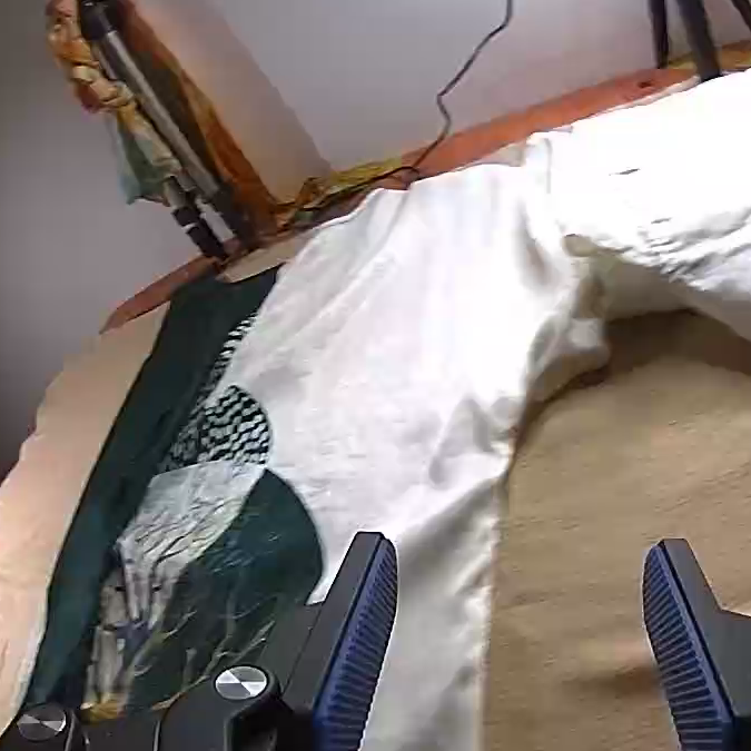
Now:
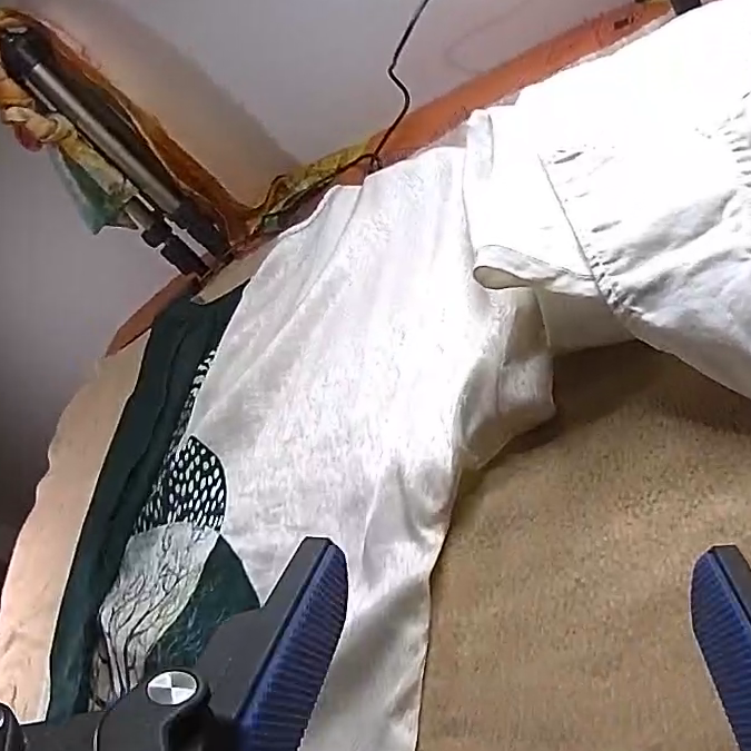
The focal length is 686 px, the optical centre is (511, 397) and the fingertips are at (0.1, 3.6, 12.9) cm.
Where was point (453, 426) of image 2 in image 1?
[526, 364]
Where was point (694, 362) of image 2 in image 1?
[726, 319]
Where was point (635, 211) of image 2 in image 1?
[682, 213]
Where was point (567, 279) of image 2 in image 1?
[633, 253]
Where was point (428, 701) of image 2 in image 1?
[500, 579]
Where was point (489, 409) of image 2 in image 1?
[556, 352]
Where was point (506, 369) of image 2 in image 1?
[572, 324]
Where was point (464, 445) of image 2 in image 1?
[535, 378]
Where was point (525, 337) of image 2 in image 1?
[587, 302]
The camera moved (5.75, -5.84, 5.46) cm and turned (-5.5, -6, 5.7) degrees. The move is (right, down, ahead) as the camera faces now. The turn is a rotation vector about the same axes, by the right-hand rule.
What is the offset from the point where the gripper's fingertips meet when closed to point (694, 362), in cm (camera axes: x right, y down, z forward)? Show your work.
In image 1: (726, 319)
Lens distortion: small
Corrected for the turn = (726, 319) rotated by (5.5, 6, -5.7) degrees = (800, 221)
Shift in y = 221 - 362 = -141 px
Pixels from centre = 221 - 397 = -176 px
Depth = (focal length * move down - pixels from centre * move ahead) / shift = (686 * (-5.84) - (-176) * 5.46) / (-141) = (-4006.24 - (-960.96)) / (-141) = -3045.28 / (-141) = 21.6 cm
Right of the camera = (x - centre x) * depth / focal length = (694 - 511) * 21.6 / 686 = 5.8 cm
Down from the camera = (y - centre y) * depth / focal length = (362 - 397) * 21.6 / 686 = -1.1 cm
Offset = (right, down, depth) - fingertips = (5.8, -1.1, 21.6) - (0.1, 3.6, 12.9) = (5.7, -4.7, 8.7) cm
Is that point where the fingertips would close? no
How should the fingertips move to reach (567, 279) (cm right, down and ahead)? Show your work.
In image 1: (633, 253)
Lens distortion: small
Corrected for the turn = (633, 253) rotated by (5.5, 6, -5.7) degrees = (694, 162)
Shift in x = 694 - 567 = 127 px
Pixels from centre = 694 - 511 = 183 px
Depth = (focal length * move right - pixels from centre * move ahead) / shift = (686 * 5.75 - 183 * 5.46) / 127 = (3944.5 - 999.18) / 127 = 2945.32 / 127 = 23.2 cm
Right of the camera = (x - centre x) * depth / focal length = (567 - 511) * 23.2 / 686 = 1.9 cm
Down from the camera = (y - centre y) * depth / focal length = (279 - 397) * 23.2 / 686 = -4.0 cm
Offset = (right, down, depth) - fingertips = (1.9, -4.0, 23.2) - (0.1, 3.6, 12.9) = (1.8, -7.6, 10.3) cm
Is that point where the fingertips would close? no
